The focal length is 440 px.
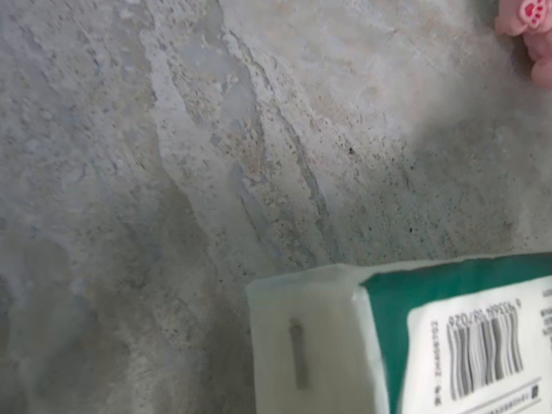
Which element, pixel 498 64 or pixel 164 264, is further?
pixel 498 64

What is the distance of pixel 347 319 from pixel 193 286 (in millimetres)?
100

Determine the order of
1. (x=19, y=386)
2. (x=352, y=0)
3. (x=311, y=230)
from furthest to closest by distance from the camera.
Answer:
(x=352, y=0)
(x=311, y=230)
(x=19, y=386)

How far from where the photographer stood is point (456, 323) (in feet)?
0.349

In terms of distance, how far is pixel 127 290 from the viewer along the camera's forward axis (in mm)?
181

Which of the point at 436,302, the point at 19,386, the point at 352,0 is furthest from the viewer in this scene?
the point at 352,0

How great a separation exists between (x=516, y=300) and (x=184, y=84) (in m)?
0.155

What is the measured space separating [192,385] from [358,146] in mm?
119

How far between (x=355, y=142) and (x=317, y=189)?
0.101ft

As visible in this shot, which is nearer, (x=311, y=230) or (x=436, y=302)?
(x=436, y=302)

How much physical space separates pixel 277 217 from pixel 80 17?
10.8cm

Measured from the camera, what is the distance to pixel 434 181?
21.6cm

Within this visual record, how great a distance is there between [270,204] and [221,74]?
5.8 cm

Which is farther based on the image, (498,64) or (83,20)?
(498,64)

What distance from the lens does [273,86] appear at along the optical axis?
0.208 meters

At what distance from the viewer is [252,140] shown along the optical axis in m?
0.201

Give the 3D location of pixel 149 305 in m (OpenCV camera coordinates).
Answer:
(-0.045, 0.035, 0.182)

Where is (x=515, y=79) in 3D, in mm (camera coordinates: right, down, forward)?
(143, -72, 239)

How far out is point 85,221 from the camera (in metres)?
0.184

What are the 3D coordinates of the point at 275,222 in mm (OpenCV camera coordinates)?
(1, 6, 195)

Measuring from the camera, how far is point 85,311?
0.585 ft

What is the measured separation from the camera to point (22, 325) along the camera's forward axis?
0.573ft

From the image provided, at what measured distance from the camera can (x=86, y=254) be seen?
0.182 m
